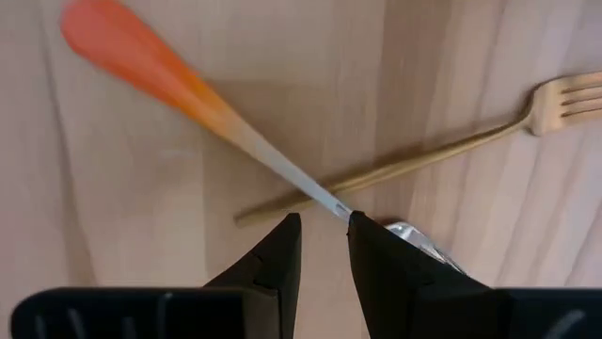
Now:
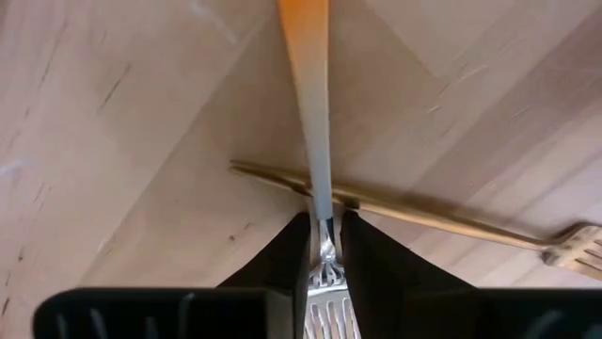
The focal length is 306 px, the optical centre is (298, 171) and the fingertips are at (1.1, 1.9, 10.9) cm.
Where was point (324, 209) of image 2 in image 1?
[328, 201]
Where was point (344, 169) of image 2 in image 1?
[320, 171]
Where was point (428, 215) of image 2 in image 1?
[405, 162]
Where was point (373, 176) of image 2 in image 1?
[343, 163]
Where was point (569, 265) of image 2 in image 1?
[562, 122]
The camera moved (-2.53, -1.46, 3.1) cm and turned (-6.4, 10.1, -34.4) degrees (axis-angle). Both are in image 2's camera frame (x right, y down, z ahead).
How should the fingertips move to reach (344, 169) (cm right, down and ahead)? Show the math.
Match in image 1: (320, 171)
Lens distortion: small
Without the rotation = (320, 171) rotated by (6.4, -10.1, 34.4) degrees = (275, 135)
Parallax in x = 275 - 344 = -69 px
Pixels from centre = 275 - 298 = -23 px
Depth = (focal length × move right - pixels from centre × move ahead) / parallax = (306 × (-2.53) - (-23) × 3.1) / (-69) = (-774.18 - (-71.3)) / (-69) = -702.88 / (-69) = 10.2 cm
Right of the camera = (x - centre x) × depth / focal length = (344 - 298) × 10.2 / 306 = 1.5 cm
Down from the camera = (y - centre y) × depth / focal length = (169 - 171) × 10.2 / 306 = -0.1 cm
Offset = (right, down, depth) - fingertips = (1.5, -0.1, 10.2) - (1.1, 1.9, 10.9) = (0.4, -2.0, -0.7) cm
Between the fingers? no
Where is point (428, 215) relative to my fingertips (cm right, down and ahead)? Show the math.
Match in image 1: (405, 162)
Lens distortion: small
Without the rotation = (405, 162) rotated by (6.4, -10.1, 34.4) degrees = (347, 175)
Parallax in x = 347 - 428 = -81 px
Pixels from centre = 347 - 298 = 49 px
Depth = (focal length × move right - pixels from centre × move ahead) / parallax = (306 × (-2.53) - 49 × 3.1) / (-81) = (-774.18 - 151.9) / (-81) = -926.08 / (-81) = 11.4 cm
Right of the camera = (x - centre x) × depth / focal length = (428 - 298) × 11.4 / 306 = 4.8 cm
Down from the camera = (y - centre y) × depth / focal length = (215 - 171) × 11.4 / 306 = 1.6 cm
Offset = (right, down, depth) - fingertips = (4.8, 1.6, 11.4) - (1.1, 1.9, 10.9) = (3.7, -0.3, 0.5) cm
Between the fingers? maybe
